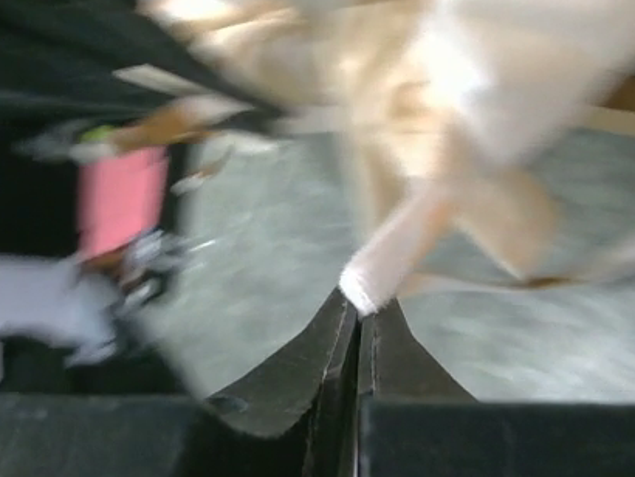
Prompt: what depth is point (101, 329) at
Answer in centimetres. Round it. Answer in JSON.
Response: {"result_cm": 68}

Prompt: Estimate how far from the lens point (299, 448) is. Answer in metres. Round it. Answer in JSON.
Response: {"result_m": 0.05}

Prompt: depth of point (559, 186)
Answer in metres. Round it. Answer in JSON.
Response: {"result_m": 0.27}

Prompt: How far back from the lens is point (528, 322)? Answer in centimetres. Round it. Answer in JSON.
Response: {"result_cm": 28}

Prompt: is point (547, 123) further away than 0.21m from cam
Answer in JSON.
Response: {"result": false}

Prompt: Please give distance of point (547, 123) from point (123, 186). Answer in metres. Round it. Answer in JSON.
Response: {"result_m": 0.59}

